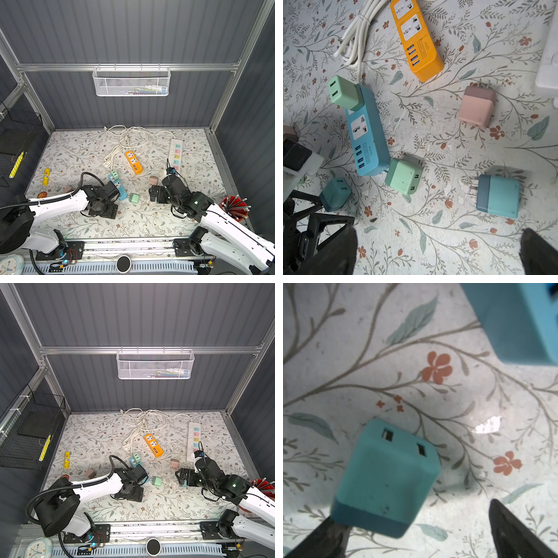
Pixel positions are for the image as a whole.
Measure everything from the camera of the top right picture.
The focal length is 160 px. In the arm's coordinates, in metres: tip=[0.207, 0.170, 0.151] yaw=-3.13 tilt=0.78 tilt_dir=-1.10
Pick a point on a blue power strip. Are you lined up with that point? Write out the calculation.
Blue power strip: pixel (368, 132)
Where the gripper would land if it went straight down: (476, 207)
Error right in the picture ≈ -0.176 m
Error up in the picture ≈ 0.106 m
Picture right, in the arm's axes = (cos(yaw), sin(yaw)) = (cos(-3.13), sin(-3.13)) = (-1.000, -0.012)
Picture up, in the arm's axes = (-sin(yaw), cos(yaw)) = (0.012, -1.000)
Move = error right · picture right + error up · picture up = -0.176 · (-1.000, -0.012) + 0.106 · (0.012, -1.000) = (0.177, -0.104) m
Goal = tip + move = (0.207, 0.170) + (0.177, -0.104) = (0.384, 0.066) m
Distance to move = √(0.177² + (-0.104)²) = 0.205 m
Lined up (within 0.02 m)? 0.205 ≥ 0.02, so no
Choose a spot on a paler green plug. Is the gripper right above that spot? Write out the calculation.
Paler green plug: pixel (403, 177)
Where the gripper would land if it went straight down: (476, 207)
Error right in the picture ≈ -0.105 m
Error up in the picture ≈ 0.035 m
Picture right, in the arm's axes = (cos(yaw), sin(yaw)) = (cos(-3.13), sin(-3.13)) = (-1.000, -0.012)
Picture up, in the arm's axes = (-sin(yaw), cos(yaw)) = (0.012, -1.000)
Move = error right · picture right + error up · picture up = -0.105 · (-1.000, -0.012) + 0.035 · (0.012, -1.000) = (0.105, -0.034) m
Goal = tip + move = (0.207, 0.170) + (0.105, -0.034) = (0.312, 0.136) m
Distance to move = √(0.105² + (-0.034)²) = 0.110 m
Lined up (within 0.02 m)? 0.110 ≥ 0.02, so no
